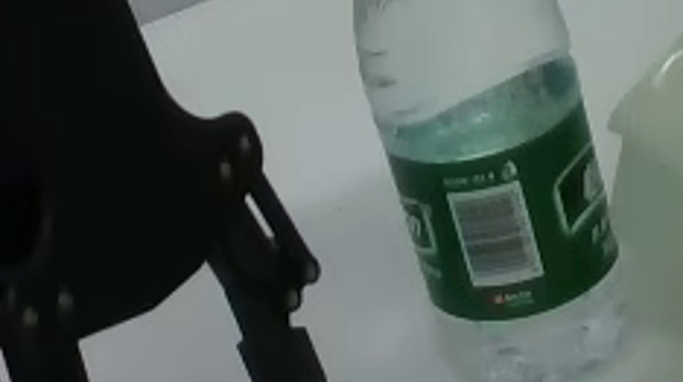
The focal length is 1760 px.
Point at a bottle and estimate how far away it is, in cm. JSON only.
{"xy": [465, 48], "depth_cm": 48.2}
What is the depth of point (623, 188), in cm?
51.4
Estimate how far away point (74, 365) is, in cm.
39.4
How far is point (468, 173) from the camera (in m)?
0.490
